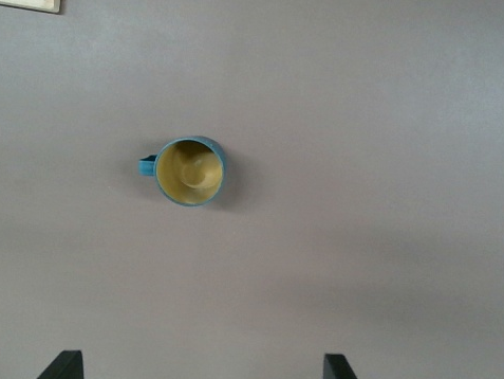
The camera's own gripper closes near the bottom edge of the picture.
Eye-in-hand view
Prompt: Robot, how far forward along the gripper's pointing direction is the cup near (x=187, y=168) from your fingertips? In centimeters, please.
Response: about 42.3 centimeters

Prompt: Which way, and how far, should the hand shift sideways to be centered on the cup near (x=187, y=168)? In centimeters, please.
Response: 5.1 centimeters left

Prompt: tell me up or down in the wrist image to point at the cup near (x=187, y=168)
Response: up

